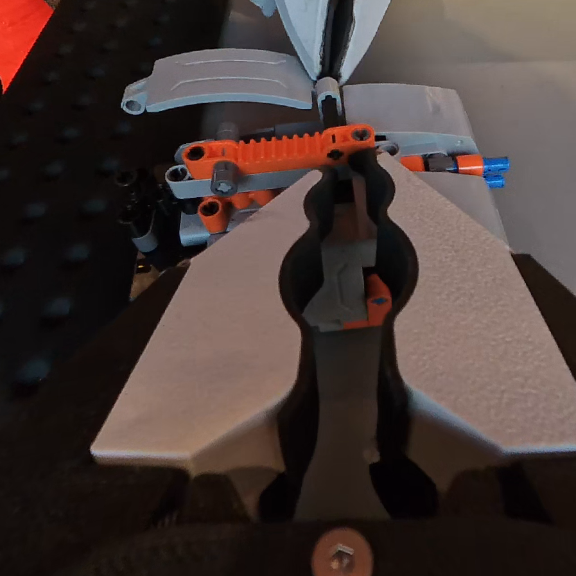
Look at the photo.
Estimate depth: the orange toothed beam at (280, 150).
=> Roughly 14.8 cm.
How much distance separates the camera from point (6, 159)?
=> Roughly 22.9 cm.
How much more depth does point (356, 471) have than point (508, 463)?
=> Roughly 9.7 cm.
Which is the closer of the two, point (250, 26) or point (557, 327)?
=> Point (557, 327).
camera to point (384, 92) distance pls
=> Roughly 16.4 cm.
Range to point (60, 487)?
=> Roughly 6.9 cm.
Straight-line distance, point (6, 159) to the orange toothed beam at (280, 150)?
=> Roughly 14.2 cm.
